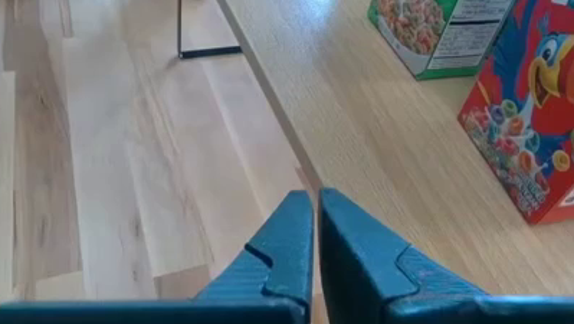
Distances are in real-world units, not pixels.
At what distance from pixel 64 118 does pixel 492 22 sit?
349mm

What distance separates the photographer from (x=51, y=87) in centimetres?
43.1

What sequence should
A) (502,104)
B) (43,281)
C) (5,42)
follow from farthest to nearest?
(5,42) > (43,281) > (502,104)

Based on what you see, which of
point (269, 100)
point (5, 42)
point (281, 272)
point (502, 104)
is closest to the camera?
point (281, 272)

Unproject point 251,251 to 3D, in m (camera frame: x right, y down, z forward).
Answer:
(-0.006, 0.014, 0.074)

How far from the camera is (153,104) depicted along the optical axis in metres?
0.44

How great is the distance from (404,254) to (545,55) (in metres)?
0.16

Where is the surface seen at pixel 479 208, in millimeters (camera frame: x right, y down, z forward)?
(87, 20, 215)

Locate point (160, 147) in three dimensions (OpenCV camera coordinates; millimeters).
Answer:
(-110, -13, 403)

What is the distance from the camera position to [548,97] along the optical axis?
192mm

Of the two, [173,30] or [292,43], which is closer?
[292,43]

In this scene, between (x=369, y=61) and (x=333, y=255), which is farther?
(x=369, y=61)

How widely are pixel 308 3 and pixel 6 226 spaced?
10.50 inches

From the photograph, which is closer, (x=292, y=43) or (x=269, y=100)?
(x=269, y=100)

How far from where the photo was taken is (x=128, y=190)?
0.37 metres

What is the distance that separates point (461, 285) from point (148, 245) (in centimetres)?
30.5

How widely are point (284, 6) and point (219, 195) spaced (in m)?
0.16

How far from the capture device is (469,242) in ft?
0.66

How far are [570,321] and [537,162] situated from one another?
7.37 inches

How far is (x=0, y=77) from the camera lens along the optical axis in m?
0.43

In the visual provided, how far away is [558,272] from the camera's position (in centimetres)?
19.7

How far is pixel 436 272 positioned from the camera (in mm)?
67

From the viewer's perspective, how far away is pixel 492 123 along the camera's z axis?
0.23 m
